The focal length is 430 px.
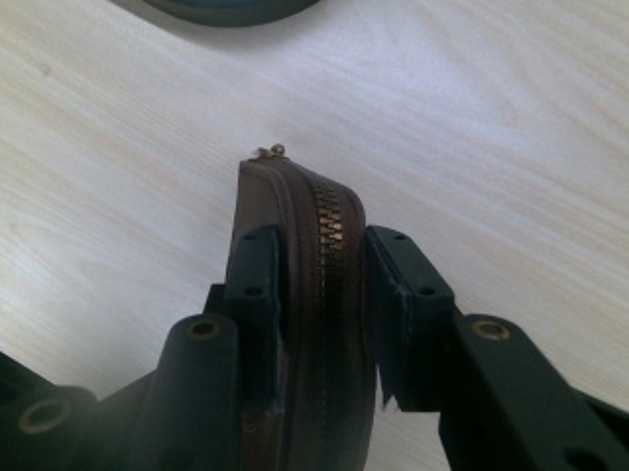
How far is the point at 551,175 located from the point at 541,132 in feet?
0.066

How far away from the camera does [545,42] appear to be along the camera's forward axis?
0.191 metres

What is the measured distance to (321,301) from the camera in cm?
10.6

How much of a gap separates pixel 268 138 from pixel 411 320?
0.143m

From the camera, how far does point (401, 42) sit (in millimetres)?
192

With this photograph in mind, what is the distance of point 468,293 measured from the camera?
214mm

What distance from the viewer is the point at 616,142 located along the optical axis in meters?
0.198

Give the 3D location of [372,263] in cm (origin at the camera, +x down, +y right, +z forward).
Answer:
(0.7, 1.3, 10.1)

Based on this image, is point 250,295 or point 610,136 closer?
point 250,295

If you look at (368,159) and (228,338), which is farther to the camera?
(368,159)

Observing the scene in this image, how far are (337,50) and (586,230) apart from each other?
142mm

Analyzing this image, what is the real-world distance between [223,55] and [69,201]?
0.107 metres

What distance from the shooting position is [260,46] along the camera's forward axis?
0.635ft

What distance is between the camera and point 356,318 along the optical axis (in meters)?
0.110

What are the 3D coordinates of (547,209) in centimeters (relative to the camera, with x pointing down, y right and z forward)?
(-1.2, 10.7, 20.5)

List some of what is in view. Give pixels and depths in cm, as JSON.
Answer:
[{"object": "brown zipped pouch", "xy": [305, 244], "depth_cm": 11.3}]

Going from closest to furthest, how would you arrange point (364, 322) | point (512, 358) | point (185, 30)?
point (512, 358) < point (364, 322) < point (185, 30)

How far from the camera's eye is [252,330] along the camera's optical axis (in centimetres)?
7.8
